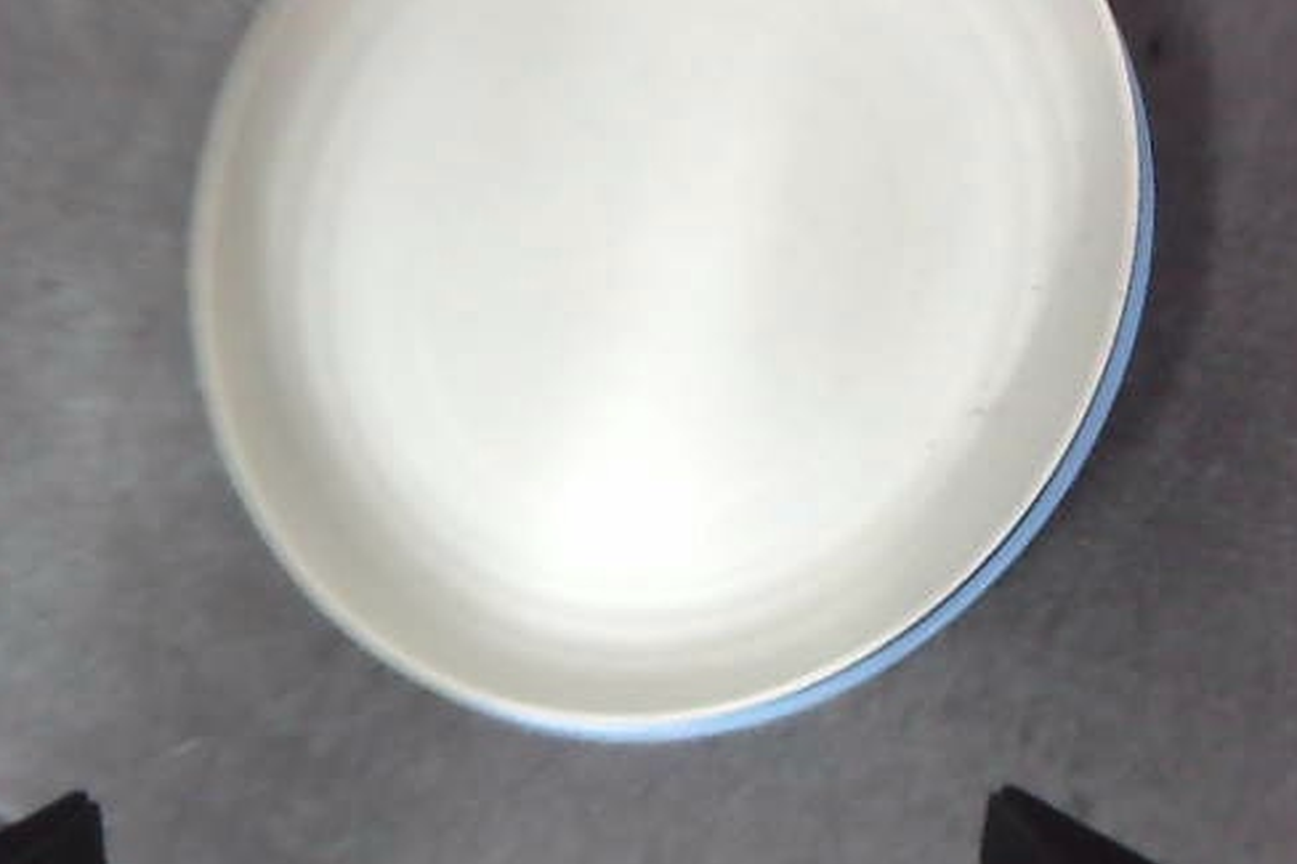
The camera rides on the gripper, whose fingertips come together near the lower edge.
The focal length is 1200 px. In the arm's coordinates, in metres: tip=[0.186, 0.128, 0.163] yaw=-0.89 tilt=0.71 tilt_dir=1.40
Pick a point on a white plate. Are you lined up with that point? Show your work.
White plate: pixel (671, 264)
Where the gripper would land if lowered vertically: (887, 776)
Offset right in the image ≈ -0.040 m
Offset up in the image ≈ 0.112 m
Image right, in the arm's axes = (cos(yaw), sin(yaw)) = (cos(-0.89), sin(-0.89)) = (0.629, -0.777)
Image up, in the arm's axes = (-sin(yaw), cos(yaw)) = (0.777, 0.629)
Move = offset right × image right + offset up × image up = -0.040 × (0.629, -0.777) + 0.112 × (0.777, 0.629) = (0.062, 0.102) m
Goal = tip + move = (0.186, 0.128) + (0.062, 0.102) = (0.248, 0.230) m
Distance to move = √(0.062² + 0.102²) = 0.119 m
Lined up (within 0.02 m)? 0.119 ≥ 0.02, so no
